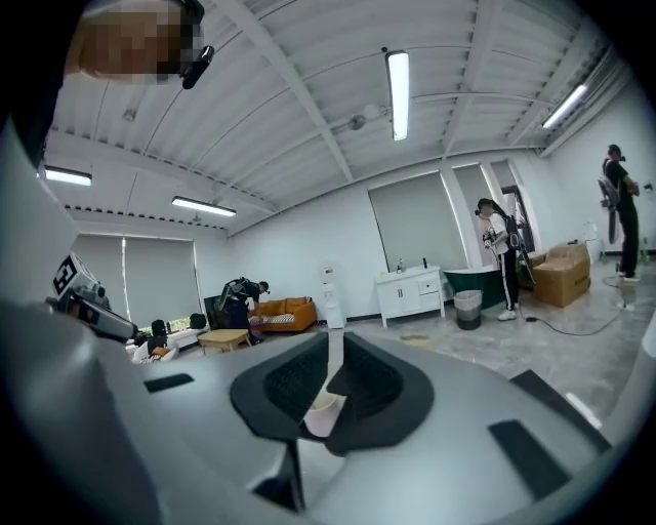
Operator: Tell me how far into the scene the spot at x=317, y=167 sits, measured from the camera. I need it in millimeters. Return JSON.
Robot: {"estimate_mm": 2532}
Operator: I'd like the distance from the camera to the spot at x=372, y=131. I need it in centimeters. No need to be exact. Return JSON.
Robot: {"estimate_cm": 188}
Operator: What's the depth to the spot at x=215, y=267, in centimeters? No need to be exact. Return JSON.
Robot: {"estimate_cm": 368}
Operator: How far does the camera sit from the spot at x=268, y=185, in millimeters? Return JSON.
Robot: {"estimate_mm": 2697}
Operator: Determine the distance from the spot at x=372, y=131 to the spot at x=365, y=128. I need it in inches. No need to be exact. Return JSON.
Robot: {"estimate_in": 6}
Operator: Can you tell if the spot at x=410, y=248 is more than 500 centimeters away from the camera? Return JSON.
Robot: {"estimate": false}
